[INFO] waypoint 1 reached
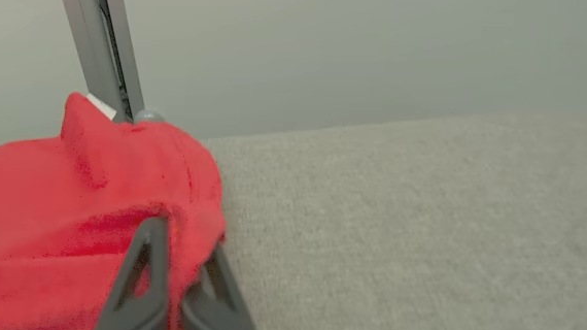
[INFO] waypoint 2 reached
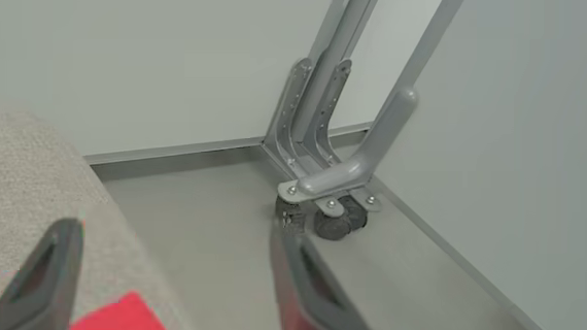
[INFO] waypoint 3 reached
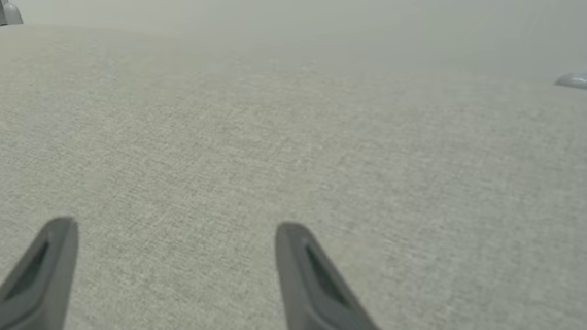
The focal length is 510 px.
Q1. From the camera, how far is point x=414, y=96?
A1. It's 32.4 centimetres away.

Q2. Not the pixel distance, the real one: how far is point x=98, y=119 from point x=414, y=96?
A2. Around 19.3 centimetres, point to point.

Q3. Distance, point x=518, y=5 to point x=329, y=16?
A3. It's about 21.0 centimetres.

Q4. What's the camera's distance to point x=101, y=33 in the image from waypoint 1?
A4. Its depth is about 56.2 centimetres.

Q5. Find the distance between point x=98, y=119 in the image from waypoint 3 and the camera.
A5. About 30.6 centimetres.

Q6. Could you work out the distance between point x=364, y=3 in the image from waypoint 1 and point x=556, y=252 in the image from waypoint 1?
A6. About 40.0 centimetres apart.

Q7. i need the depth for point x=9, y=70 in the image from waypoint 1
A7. Looks like 55.8 centimetres.

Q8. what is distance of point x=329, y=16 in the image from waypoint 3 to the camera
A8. 68.9 centimetres.

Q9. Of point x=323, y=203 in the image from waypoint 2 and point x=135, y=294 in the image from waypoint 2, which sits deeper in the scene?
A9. I think point x=323, y=203 in the image from waypoint 2.

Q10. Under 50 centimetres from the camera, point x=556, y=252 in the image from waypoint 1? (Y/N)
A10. Y

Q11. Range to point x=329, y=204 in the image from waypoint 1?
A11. 26.8 centimetres or so.

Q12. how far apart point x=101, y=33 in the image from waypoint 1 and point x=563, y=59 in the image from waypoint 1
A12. That's roughly 51.9 centimetres.

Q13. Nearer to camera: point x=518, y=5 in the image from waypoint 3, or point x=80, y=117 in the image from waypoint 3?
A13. The closer one is point x=80, y=117 in the image from waypoint 3.

